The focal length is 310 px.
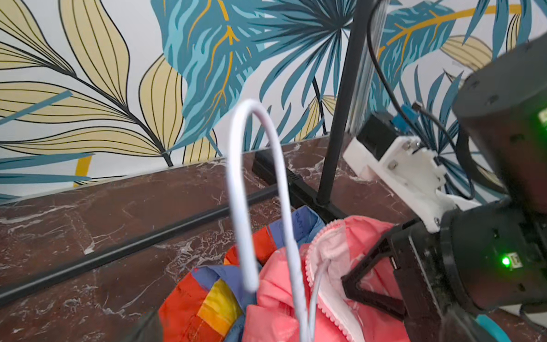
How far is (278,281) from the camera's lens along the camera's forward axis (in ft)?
0.76

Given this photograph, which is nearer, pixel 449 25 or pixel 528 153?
pixel 528 153

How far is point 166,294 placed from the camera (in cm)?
41.7

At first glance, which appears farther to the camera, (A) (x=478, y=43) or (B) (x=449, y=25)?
(B) (x=449, y=25)

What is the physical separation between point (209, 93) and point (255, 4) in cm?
19.6

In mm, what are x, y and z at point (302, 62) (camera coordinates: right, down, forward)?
(75, -254, 750)

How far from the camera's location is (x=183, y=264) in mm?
458

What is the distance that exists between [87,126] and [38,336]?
1.060 feet

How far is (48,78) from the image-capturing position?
51.4 cm

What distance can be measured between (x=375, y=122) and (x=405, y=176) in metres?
0.04

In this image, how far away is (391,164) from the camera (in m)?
0.23

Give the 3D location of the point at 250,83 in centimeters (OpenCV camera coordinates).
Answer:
(-4.8, -19.0, 70.3)

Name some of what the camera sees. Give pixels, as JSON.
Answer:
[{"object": "white hanger", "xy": [237, 188]}]

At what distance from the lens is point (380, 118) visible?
23.4 cm

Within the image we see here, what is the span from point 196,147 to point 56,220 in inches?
11.00

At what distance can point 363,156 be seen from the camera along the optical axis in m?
0.24

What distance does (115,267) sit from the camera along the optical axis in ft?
1.45

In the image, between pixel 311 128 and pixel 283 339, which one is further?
pixel 311 128
